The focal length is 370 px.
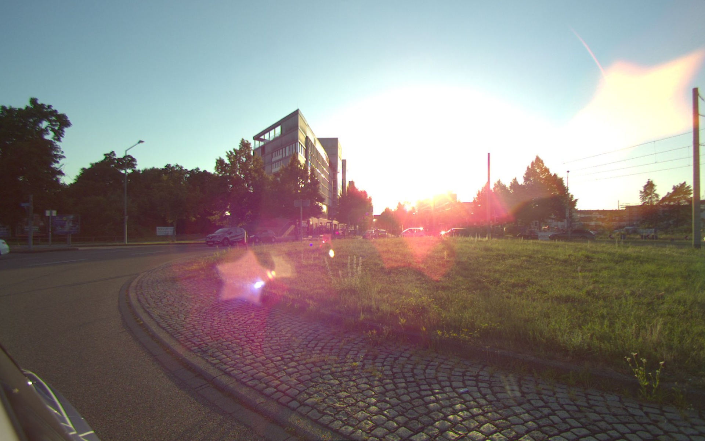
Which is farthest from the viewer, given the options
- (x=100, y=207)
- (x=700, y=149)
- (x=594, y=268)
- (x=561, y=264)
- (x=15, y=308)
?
(x=100, y=207)

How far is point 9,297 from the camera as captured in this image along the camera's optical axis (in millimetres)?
7872

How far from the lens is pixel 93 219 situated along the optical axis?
50.8 meters

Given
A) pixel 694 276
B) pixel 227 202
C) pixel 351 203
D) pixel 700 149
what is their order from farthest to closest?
pixel 351 203, pixel 227 202, pixel 700 149, pixel 694 276

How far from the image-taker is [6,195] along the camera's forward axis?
3995cm

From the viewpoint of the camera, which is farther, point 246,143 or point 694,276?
point 246,143

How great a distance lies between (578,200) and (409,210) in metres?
31.2

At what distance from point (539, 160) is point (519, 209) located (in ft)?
30.9

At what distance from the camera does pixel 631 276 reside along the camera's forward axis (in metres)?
7.84

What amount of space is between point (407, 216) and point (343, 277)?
237 feet

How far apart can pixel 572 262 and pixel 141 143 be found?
39.0 metres

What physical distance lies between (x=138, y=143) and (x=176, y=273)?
104ft

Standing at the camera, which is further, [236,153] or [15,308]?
[236,153]

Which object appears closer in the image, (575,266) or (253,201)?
(575,266)

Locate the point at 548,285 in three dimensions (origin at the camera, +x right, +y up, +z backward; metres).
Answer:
(3.73, -1.20, -6.81)

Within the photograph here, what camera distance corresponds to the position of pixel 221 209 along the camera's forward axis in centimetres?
4689

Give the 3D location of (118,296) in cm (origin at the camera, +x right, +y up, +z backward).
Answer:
(-496, -161, -795)

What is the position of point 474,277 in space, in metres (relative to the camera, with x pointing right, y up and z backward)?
(2.94, -1.30, -8.45)

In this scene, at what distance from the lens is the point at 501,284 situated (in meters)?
7.28

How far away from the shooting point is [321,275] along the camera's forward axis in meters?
9.22

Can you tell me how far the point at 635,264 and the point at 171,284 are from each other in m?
11.9

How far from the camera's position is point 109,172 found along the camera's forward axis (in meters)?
61.9

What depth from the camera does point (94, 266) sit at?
14.8 meters
